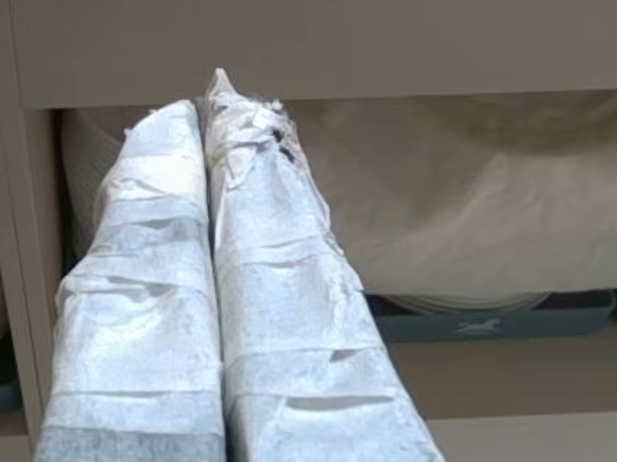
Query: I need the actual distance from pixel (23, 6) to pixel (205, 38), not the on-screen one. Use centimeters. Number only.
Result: 10.3
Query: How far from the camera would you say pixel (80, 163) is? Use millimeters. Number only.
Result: 727
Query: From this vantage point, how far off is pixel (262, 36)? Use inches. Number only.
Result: 20.7
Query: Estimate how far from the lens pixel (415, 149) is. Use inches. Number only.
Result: 30.8
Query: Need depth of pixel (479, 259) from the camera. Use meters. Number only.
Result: 0.849
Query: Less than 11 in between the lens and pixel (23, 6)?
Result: No.
